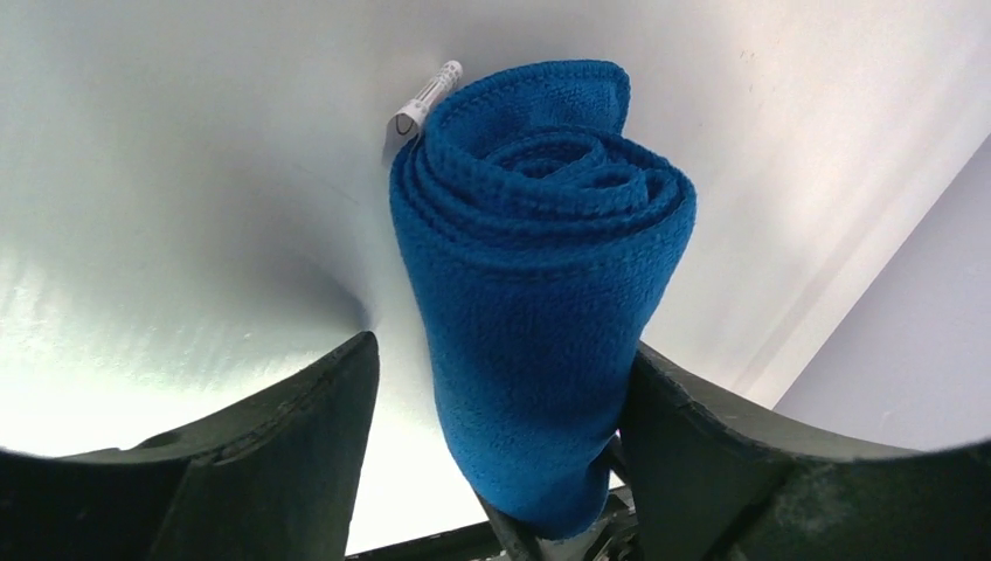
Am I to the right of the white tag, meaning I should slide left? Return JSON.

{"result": true}

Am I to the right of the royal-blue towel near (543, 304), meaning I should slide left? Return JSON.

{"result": false}

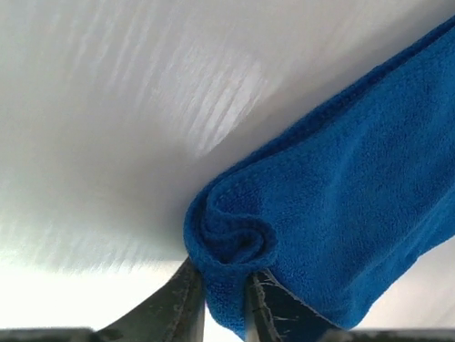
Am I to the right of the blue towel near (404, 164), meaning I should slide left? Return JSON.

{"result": false}

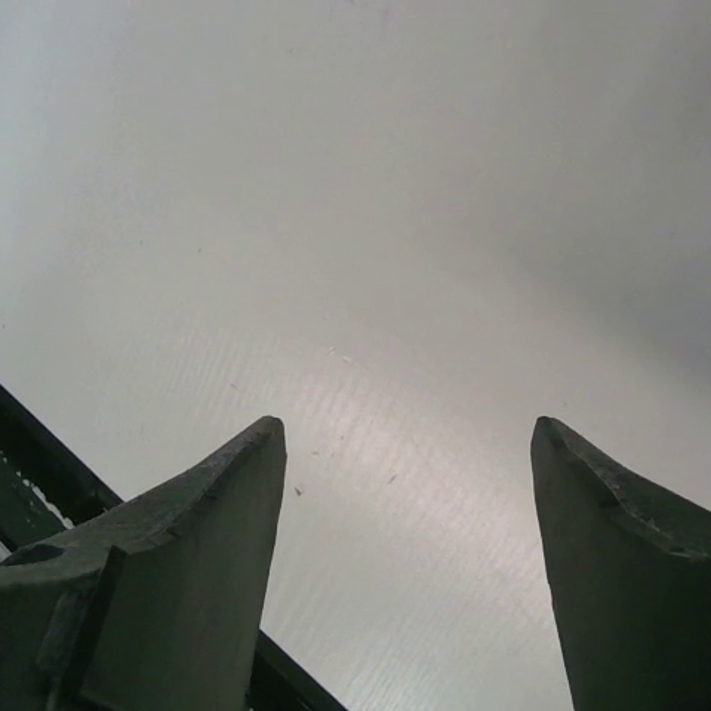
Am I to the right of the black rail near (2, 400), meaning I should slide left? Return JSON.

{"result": true}

